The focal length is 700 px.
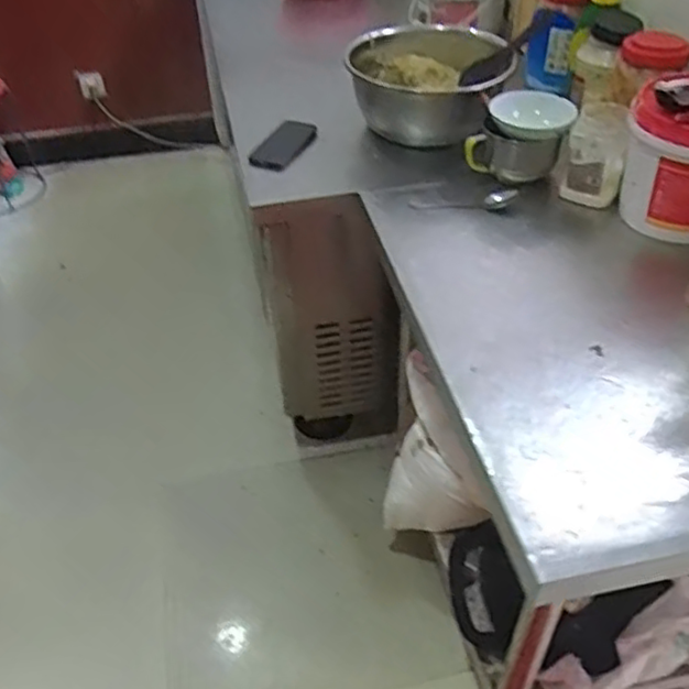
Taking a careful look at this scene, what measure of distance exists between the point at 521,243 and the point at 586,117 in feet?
0.786

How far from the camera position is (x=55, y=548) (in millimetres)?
1711

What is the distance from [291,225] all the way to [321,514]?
0.769 m

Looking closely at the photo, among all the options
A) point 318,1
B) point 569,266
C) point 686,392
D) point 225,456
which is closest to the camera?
point 686,392

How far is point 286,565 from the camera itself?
1.721 meters

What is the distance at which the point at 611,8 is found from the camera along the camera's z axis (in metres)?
1.343

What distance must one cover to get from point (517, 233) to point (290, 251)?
1.494 feet

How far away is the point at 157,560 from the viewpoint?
173.6cm

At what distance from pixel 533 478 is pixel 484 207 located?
2.009 ft

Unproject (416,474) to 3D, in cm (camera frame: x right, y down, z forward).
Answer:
(14.1, 25.5, 137.1)

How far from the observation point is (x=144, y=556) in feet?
5.702

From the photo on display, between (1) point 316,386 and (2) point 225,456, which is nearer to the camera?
(1) point 316,386

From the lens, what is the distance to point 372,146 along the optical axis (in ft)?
4.753

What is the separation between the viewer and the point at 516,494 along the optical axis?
2.523ft

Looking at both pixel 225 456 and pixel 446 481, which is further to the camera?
pixel 225 456

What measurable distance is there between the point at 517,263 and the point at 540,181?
0.828 ft

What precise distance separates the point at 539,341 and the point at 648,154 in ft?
1.241

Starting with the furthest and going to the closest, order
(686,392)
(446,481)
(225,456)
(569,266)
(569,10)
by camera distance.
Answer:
(225,456), (569,10), (446,481), (569,266), (686,392)

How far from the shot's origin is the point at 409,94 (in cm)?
137.9

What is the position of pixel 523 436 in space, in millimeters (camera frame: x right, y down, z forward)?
(211, 108, 827)

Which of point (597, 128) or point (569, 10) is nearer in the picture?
point (597, 128)

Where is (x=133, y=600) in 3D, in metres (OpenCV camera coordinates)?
(-0.502, 0.610, 1.670)

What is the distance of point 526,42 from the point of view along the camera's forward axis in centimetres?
149.9
